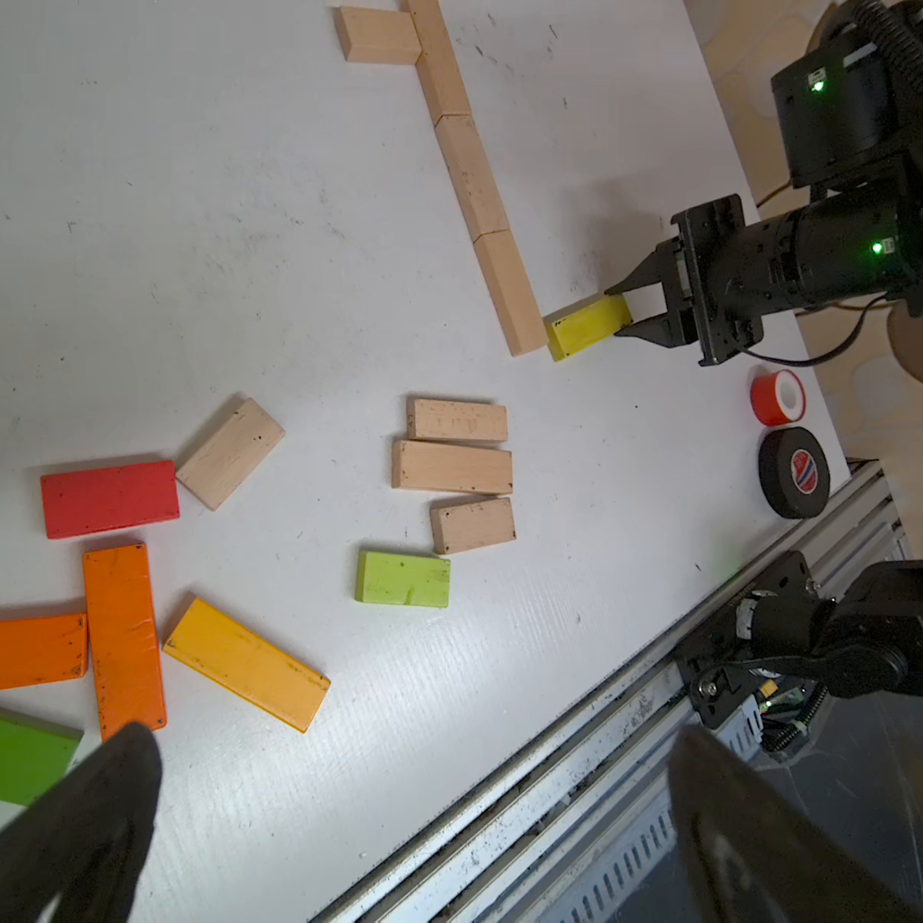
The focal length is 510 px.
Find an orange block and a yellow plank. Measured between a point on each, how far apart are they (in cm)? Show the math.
Orange block: pixel (118, 571), depth ≈ 25.9 cm
Yellow plank: pixel (210, 642), depth ≈ 27.2 cm
Gap across the image ≈ 5.6 cm
Depth gap = 27.2 − 25.9 = 1.3 cm
Distance = √(gap across the image² + depth gap²) = √(5.6² + 1.3²) = 5.7 cm
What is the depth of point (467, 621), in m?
0.352
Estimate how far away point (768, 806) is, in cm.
7.2
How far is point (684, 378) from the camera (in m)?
0.485
